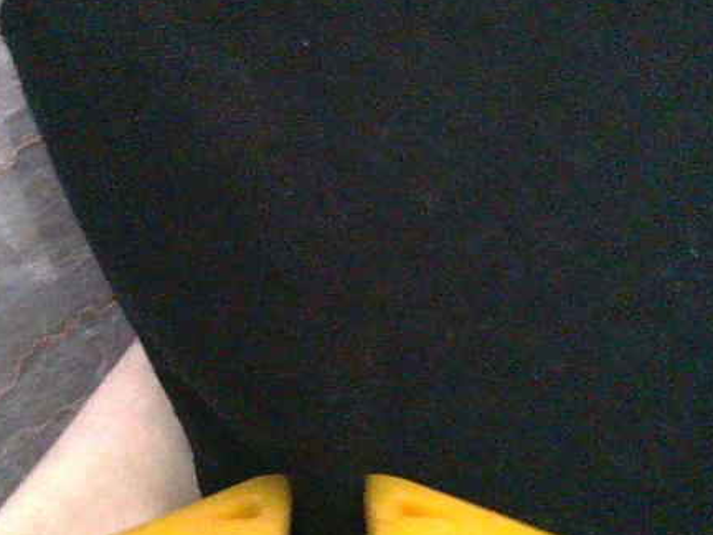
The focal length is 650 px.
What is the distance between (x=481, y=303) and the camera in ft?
0.500

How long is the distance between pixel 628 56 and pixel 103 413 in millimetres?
165

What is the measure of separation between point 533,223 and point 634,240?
0.033 meters

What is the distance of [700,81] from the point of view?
0.637 ft

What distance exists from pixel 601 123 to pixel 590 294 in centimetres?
4.8

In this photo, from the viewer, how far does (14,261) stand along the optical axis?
0.374 feet

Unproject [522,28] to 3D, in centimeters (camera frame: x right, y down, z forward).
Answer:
(4.3, -6.2, 16.9)

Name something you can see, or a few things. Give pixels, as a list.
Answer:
- cream-white t-shirt (78, 491)

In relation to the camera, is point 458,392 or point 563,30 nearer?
point 458,392

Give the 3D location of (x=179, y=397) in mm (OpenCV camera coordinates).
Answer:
(-33, 24, 119)

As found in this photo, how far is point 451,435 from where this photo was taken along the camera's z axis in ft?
0.469

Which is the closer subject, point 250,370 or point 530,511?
point 250,370

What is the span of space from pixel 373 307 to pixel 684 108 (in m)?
0.118

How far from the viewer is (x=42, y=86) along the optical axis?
4.59 inches

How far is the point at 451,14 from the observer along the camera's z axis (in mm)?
159

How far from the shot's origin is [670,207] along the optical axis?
7.16 inches

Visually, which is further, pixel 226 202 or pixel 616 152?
pixel 616 152

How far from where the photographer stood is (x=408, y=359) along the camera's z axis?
0.467 feet
